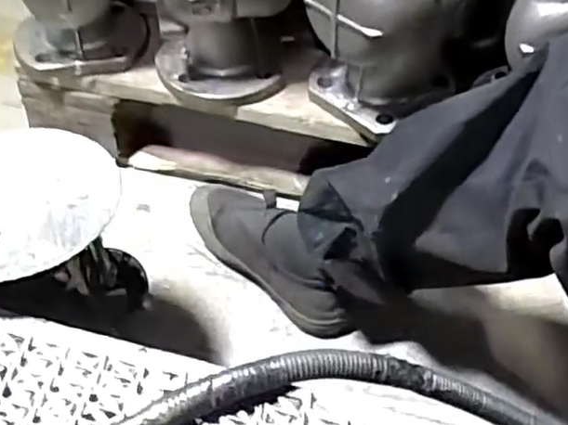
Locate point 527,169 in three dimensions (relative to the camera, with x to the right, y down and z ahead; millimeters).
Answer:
(149, -27, 438)

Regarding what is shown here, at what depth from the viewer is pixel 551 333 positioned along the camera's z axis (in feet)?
2.502

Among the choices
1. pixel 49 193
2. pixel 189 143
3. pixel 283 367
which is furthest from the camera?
pixel 189 143

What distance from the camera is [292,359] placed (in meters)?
0.469

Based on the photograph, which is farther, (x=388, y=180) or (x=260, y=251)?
(x=260, y=251)

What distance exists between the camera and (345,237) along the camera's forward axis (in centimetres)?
63.8

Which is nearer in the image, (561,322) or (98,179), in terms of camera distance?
(98,179)

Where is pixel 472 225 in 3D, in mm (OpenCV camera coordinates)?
(136, 9, 511)

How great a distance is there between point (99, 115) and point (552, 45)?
56.4cm

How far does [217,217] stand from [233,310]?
0.372ft

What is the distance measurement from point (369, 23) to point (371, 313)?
0.960 ft

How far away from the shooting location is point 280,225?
0.733m

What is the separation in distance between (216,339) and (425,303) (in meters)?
0.228

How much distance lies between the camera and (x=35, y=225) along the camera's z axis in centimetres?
51.7

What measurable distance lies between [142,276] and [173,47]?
0.303 meters

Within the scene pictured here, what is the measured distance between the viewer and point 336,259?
0.649 meters

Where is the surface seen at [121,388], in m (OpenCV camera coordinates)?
(-0.112, 0.121, 0.477)

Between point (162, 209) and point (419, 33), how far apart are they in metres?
0.383

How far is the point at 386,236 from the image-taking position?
560 millimetres

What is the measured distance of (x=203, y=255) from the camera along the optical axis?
2.725ft

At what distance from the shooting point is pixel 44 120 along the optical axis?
2.853 ft

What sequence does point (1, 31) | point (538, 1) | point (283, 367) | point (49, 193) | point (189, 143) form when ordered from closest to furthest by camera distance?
point (283, 367)
point (49, 193)
point (538, 1)
point (189, 143)
point (1, 31)
